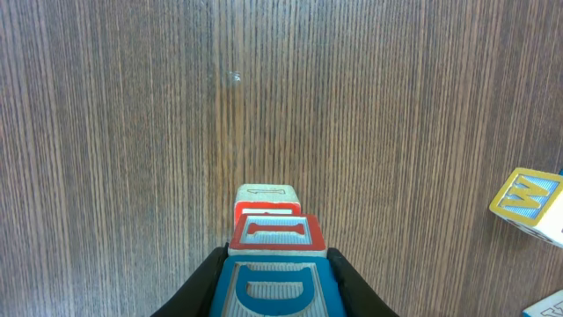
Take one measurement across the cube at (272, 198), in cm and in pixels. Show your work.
Actual size ≈ 3.0 cm
Edge pixels: (234, 206), (296, 194)
Apparent size = √((296 - 234)² + (206 - 194)²) = 63 px
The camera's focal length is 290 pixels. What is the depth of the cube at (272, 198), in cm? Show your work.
Depth = focal length · actual size / apparent size = 290 · 3.0 / 63 = 13.8 cm
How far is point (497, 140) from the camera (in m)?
0.16
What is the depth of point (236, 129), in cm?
15.0
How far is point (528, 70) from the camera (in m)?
0.16
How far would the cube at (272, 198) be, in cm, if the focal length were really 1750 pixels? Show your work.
Depth = focal length · actual size / apparent size = 1750 · 3.0 / 63 = 83.3 cm
